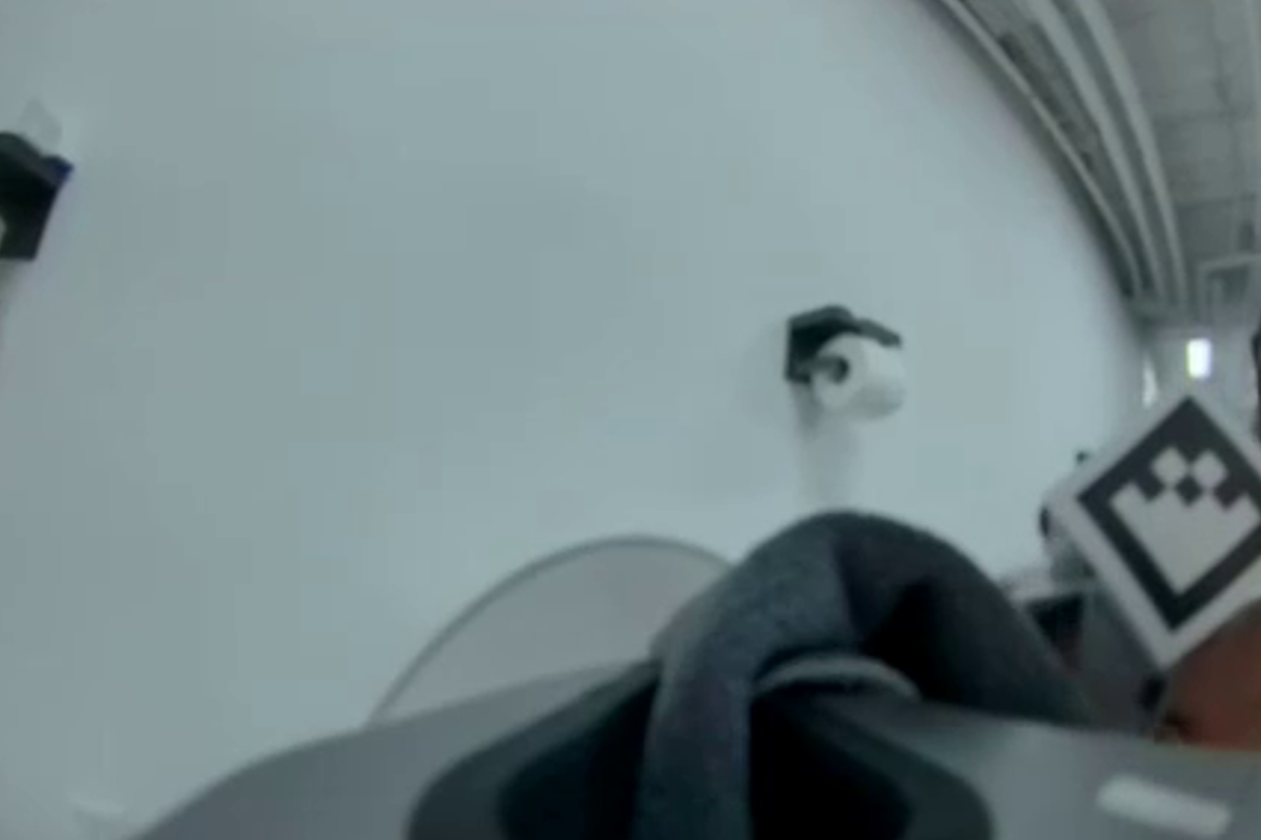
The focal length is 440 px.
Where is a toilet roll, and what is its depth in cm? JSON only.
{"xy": [861, 375], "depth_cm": 56.1}
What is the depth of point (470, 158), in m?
0.42
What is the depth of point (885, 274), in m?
0.78
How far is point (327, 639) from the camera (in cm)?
35.3
